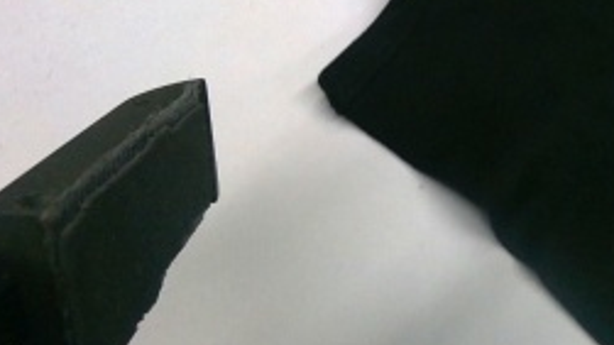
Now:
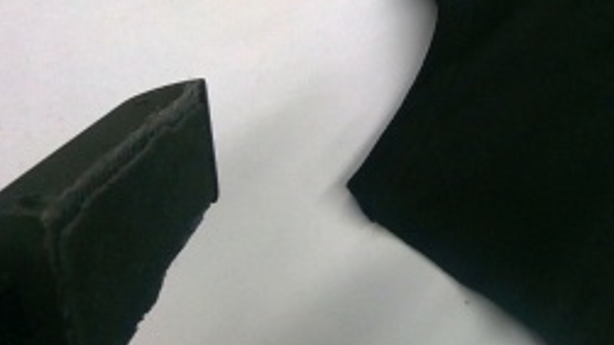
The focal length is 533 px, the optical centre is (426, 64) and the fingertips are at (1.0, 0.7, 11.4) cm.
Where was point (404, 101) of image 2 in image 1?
[378, 18]
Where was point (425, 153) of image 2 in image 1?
[393, 60]
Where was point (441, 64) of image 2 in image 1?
out of view
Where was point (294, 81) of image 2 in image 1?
[282, 6]
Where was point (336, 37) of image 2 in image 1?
out of view
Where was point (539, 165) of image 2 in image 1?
[500, 76]
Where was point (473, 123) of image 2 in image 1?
[440, 39]
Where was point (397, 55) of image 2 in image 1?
out of view
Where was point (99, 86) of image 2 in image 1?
[109, 5]
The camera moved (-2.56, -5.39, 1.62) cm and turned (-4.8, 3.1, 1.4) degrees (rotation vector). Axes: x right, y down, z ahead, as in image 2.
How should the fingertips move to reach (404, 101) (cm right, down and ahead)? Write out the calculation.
Match in image 1: (378, 18)
Lens distortion: small
Without the rotation = (378, 18) rotated by (4.8, -3.1, -1.4) degrees = (346, -26)
Parallax in y = -26 - 101 = -127 px
Pixels from centre = -26 - 64 = -90 px
Depth = (focal length * move down - pixels from centre * move ahead) / parallax = (533 * (-5.39) - (-90) * 1.62) / (-127) = (-2872.87 - (-145.8)) / (-127) = -2727.07 / (-127) = 21.5 cm
Right of the camera = (x - centre x) * depth / focal length = (404 - 426) * 21.5 / 533 = -0.9 cm
Down from the camera = (y - centre y) * depth / focal length = (101 - 64) * 21.5 / 533 = 1.5 cm
Offset = (right, down, depth) - fingertips = (-0.9, 1.5, 21.5) - (1.0, 0.7, 11.4) = (-1.9, 0.8, 10.1) cm
Would closing now pinch that exact spot? no
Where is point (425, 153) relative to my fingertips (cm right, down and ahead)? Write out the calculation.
Match in image 1: (393, 60)
Lens distortion: small
Without the rotation = (393, 60) rotated by (4.8, -3.1, -1.4) degrees = (363, 16)
Parallax in y = 16 - 153 = -137 px
Pixels from centre = 16 - 64 = -48 px
Depth = (focal length * move down - pixels from centre * move ahead) / parallax = (533 * (-5.39) - (-48) * 1.62) / (-137) = (-2872.87 - (-77.76)) / (-137) = -2795.11 / (-137) = 20.4 cm
Right of the camera = (x - centre x) * depth / focal length = (425 - 426) * 20.4 / 533 = 0.0 cm
Down from the camera = (y - centre y) * depth / focal length = (153 - 64) * 20.4 / 533 = 3.4 cm
Offset = (right, down, depth) - fingertips = (0.0, 3.4, 20.4) - (1.0, 0.7, 11.4) = (-1.0, 2.7, 9.0) cm
Would closing now pinch that exact spot? no
